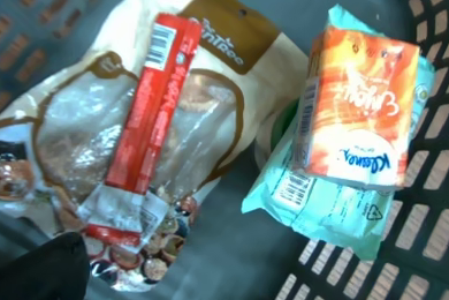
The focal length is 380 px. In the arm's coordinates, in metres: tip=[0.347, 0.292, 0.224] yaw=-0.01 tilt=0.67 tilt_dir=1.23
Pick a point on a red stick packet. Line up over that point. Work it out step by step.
Red stick packet: at (114, 223)
Where the gripper would land: (212, 207)
Error right in the picture ~ -0.064 m
Error up in the picture ~ -0.008 m
Picture right, in the arm's axes = (cos(yaw), sin(yaw)) = (cos(-0.01), sin(-0.01)) = (1.000, -0.010)
Picture up, in the arm's axes = (-sin(yaw), cos(yaw)) = (0.010, 1.000)
Move = error right * picture right + error up * picture up = -0.064 * (1.000, -0.010) + (-0.008) * (0.010, 1.000) = (-0.064, -0.007) m
Target = tip + move = (0.347, 0.292) + (-0.064, -0.007) = (0.283, 0.285) m
Length of the move = sqrt((-0.064)**2 + (-0.007)**2) = 0.064 m
Lined up already (within 0.02 m)? 0.064 >= 0.02, so no
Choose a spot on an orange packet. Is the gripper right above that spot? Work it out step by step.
Orange packet: at (352, 139)
Where the gripper would land: (212, 207)
Error right in the picture ~ 0.056 m
Error up in the picture ~ 0.040 m
Picture right, in the arm's axes = (cos(yaw), sin(yaw)) = (cos(-0.01), sin(-0.01)) = (1.000, -0.010)
Picture up, in the arm's axes = (-sin(yaw), cos(yaw)) = (0.010, 1.000)
Move = error right * picture right + error up * picture up = 0.056 * (1.000, -0.010) + 0.040 * (0.010, 1.000) = (0.056, 0.039) m
Target = tip + move = (0.347, 0.292) + (0.056, 0.039) = (0.403, 0.331) m
Length of the move = sqrt(0.056**2 + 0.039**2) = 0.068 m
Lined up (within 0.02 m)? 0.068 >= 0.02, so no
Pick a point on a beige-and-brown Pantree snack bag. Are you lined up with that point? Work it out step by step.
Beige-and-brown Pantree snack bag: at (55, 130)
Where the gripper would land: (212, 207)
Error right in the picture ~ -0.107 m
Error up in the picture ~ 0.051 m
Picture right, in the arm's axes = (cos(yaw), sin(yaw)) = (cos(-0.01), sin(-0.01)) = (1.000, -0.010)
Picture up, in the arm's axes = (-sin(yaw), cos(yaw)) = (0.010, 1.000)
Move = error right * picture right + error up * picture up = -0.107 * (1.000, -0.010) + 0.051 * (0.010, 1.000) = (-0.106, 0.052) m
Target = tip + move = (0.347, 0.292) + (-0.106, 0.052) = (0.241, 0.344) m
Length of the move = sqrt((-0.106)**2 + 0.052**2) = 0.118 m
Lined up (within 0.02 m)? 0.118 >= 0.02, so no
